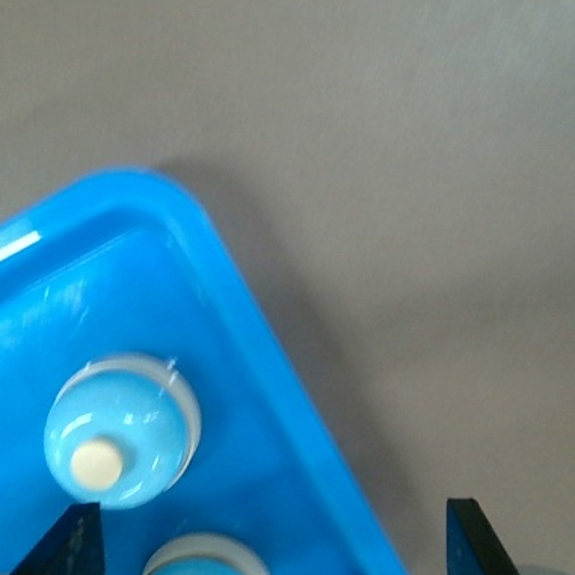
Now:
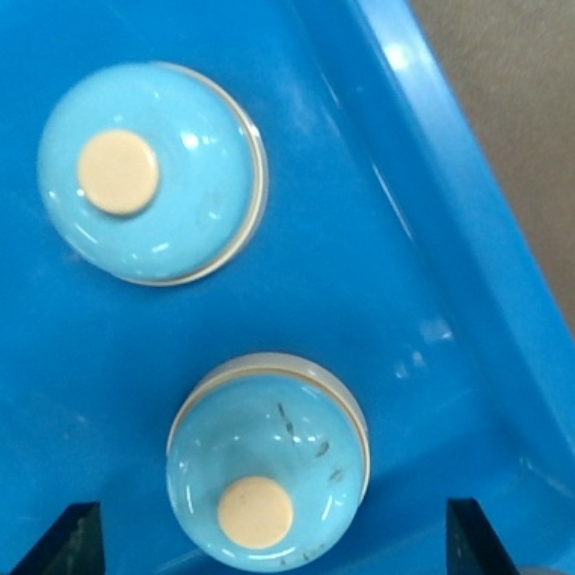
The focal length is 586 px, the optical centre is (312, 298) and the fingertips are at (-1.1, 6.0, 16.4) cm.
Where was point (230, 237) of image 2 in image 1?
[174, 475]
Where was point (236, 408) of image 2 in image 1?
out of view
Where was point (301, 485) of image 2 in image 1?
out of view
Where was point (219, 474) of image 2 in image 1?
out of view
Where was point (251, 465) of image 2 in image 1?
out of view
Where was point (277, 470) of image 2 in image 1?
out of view
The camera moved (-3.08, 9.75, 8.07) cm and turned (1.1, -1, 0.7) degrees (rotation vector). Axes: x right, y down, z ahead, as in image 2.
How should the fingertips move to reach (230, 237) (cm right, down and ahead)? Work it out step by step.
In image 1: (174, 475)
Lens distortion: small
Corrected for the turn = (174, 475) rotated by (-1.1, 1, -0.7) degrees = (186, 488)
Parallax in y = 488 − 237 = 251 px
Pixels from centre = 488 − 298 = 190 px
Depth = (focal length × move down − pixels from centre × move ahead) / parallax = (586 × 9.75 − 190 × 8.07) / 251 = (5713.5 − 1533.3) / 251 = 4180.2 / 251 = 16.7 cm
Right of the camera = (x − centre x) × depth / focal length = (230 − 312) × 16.7 / 586 = -2.3 cm
Down from the camera = (y − centre y) × depth / focal length = (237 − 298) × 16.7 / 586 = -1.7 cm
Offset = (right, down, depth) − fingertips = (-2.3, -1.7, 16.7) − (-1.1, 6.0, 16.4) = (-1.2, -7.7, 0.3) cm
Would closing now pinch that exact spot? no
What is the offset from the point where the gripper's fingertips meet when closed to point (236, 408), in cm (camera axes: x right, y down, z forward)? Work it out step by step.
In image 1: out of view, so can't triangulate
Depth ≈ 16.3 cm
Right of the camera = (x − centre x) × depth / focal length = (236 − 312) × 16.3 / 586 = -2.1 cm
Down from the camera = (y − centre y) × depth / focal length = (408 − 298) × 16.3 / 586 = 3.1 cm
Offset = (right, down, depth) − fingertips = (-2.1, 3.1, 16.3) − (-1.1, 6.0, 16.4) = (-1.0, -2.9, -0.1) cm
Would closing now pinch that exact spot? no
